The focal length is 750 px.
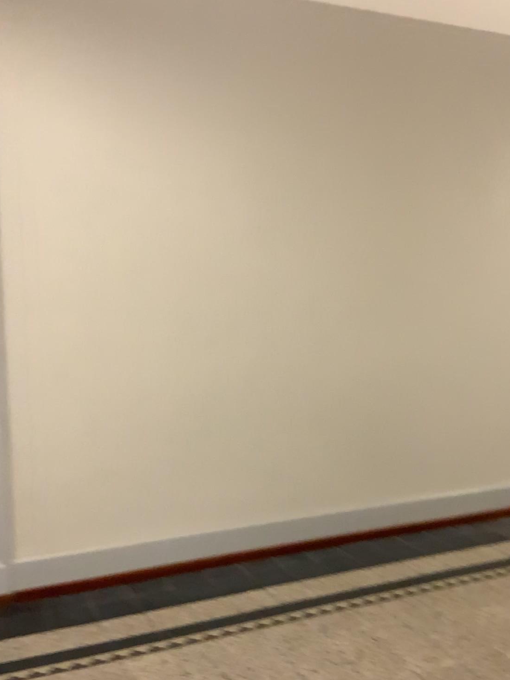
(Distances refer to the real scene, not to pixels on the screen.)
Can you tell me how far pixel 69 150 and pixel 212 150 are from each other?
73 centimetres

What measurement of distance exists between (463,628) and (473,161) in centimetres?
277

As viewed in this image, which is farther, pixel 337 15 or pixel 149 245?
pixel 337 15

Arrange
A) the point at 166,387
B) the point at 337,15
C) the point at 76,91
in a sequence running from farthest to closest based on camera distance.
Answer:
the point at 337,15 > the point at 166,387 > the point at 76,91

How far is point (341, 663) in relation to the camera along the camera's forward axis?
2910 mm

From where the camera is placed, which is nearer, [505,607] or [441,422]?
[505,607]

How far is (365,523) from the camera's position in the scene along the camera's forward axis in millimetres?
4362

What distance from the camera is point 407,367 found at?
4465 millimetres

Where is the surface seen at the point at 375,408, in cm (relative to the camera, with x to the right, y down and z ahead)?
(72, 41, 439)

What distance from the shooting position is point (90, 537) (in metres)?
3.74

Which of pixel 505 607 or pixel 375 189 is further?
pixel 375 189

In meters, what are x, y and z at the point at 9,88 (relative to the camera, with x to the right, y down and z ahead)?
(-1.11, -1.14, 3.47)

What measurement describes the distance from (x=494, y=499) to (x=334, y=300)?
1.75m

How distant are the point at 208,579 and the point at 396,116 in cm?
278

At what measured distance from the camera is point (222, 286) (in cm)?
396

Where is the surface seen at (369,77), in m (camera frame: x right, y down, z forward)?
(0.65, -1.48, 4.24)

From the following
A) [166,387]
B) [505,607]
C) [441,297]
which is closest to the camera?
[505,607]

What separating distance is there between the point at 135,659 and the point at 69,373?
138 centimetres

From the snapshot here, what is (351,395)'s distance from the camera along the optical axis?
14.2ft

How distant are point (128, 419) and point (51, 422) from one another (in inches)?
14.8

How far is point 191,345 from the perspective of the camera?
12.8 ft

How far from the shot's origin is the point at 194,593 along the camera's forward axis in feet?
11.8

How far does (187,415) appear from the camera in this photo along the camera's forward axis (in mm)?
3918
